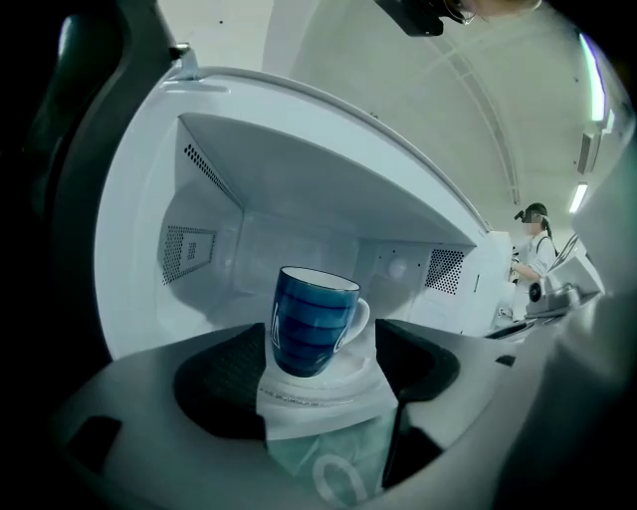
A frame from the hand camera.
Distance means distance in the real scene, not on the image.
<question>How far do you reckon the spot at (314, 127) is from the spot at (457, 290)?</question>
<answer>Approximately 22.1 cm</answer>
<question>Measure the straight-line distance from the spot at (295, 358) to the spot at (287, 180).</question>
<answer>Approximately 14.4 cm</answer>
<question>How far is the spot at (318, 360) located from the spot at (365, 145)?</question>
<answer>Approximately 15.6 cm</answer>
